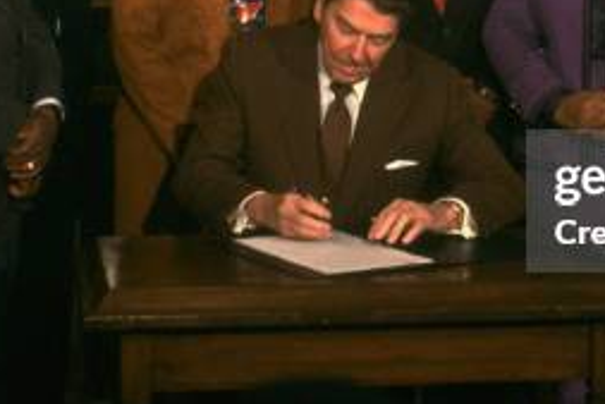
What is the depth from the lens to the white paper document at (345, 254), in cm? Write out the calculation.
Edges: (233, 242), (433, 263)
Real span across the line of sight ≈ 34.5 cm
Apparent span = √((433 - 233)² + (263 - 242)²) = 201 px
Focal length ≈ 1950 px
Depth = focal length × real span / apparent span = 1950 × 34.5 / 201 = 334.7 cm
